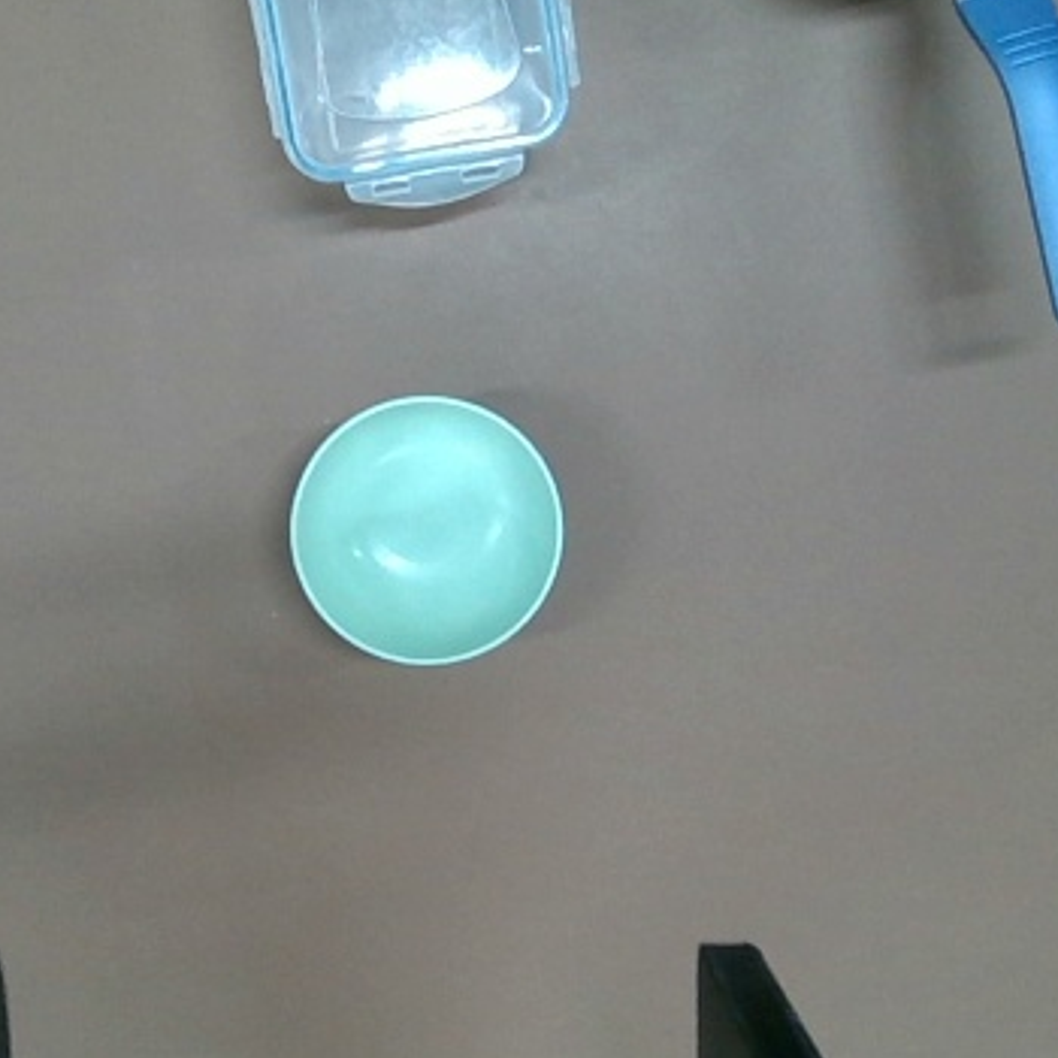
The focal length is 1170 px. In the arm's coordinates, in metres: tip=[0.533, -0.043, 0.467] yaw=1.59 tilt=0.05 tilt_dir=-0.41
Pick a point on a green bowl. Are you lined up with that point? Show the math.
Green bowl: pixel (427, 521)
Where the gripper would land: (420, 516)
Offset right in the image ≈ 0.004 m
Offset up in the image ≈ -0.002 m
Image right, in the arm's axes = (cos(yaw), sin(yaw)) = (cos(1.59), sin(1.59)) = (-0.019, 1.000)
Image up, in the arm's axes = (-sin(yaw), cos(yaw)) = (-1.000, -0.019)
Move = offset right · image right + offset up · image up = 0.004 · (-0.019, 1.000) + (-0.002) · (-1.000, -0.019) = (0.002, 0.004) m
Goal = tip + move = (0.533, -0.043) + (0.002, 0.004) = (0.535, -0.039) m
Distance to move = √(0.002² + 0.004²) = 0.004 m
Lined up (within 0.02 m)? 0.004 < 0.02, so yes
